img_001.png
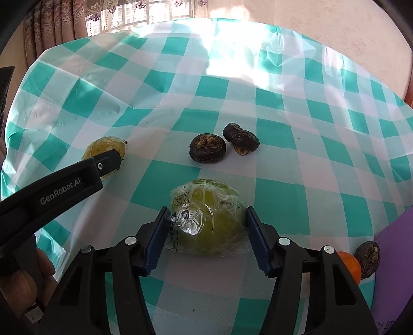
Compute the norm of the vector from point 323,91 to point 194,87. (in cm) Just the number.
29.1

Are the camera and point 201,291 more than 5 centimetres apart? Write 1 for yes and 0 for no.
1

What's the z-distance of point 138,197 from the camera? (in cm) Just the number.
14.2

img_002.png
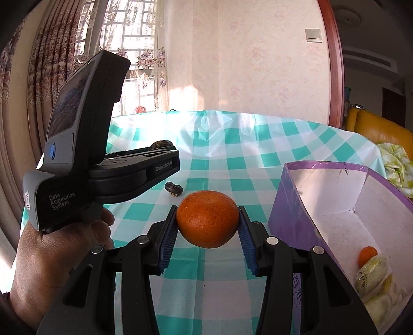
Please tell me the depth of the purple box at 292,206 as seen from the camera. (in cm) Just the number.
16.5

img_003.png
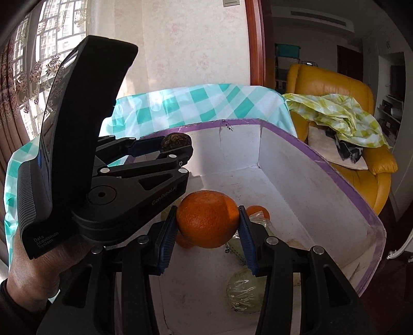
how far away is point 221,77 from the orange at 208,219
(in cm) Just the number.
81.7

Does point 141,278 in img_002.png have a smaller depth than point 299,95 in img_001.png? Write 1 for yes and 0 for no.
1

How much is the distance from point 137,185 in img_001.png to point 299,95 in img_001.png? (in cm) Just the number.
34.3

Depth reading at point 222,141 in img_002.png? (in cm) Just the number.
54.2

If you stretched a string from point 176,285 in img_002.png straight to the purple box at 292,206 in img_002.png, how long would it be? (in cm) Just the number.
17.6

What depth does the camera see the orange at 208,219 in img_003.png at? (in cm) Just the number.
9.4

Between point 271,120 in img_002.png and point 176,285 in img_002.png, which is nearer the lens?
point 176,285 in img_002.png

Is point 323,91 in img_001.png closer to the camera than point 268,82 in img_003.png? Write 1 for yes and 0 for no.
1

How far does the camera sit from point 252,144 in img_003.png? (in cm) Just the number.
32.8

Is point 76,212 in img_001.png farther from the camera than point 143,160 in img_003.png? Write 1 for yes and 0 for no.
0

